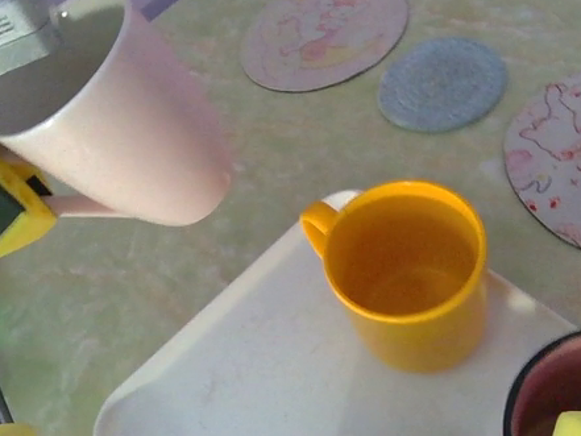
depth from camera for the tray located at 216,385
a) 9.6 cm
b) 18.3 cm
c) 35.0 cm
c
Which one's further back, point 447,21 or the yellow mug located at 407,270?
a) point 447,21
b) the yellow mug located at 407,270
a
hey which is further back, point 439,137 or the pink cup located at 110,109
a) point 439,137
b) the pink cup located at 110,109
a
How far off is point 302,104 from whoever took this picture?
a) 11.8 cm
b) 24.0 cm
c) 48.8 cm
c
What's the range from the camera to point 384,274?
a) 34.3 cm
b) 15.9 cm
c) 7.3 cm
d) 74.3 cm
a
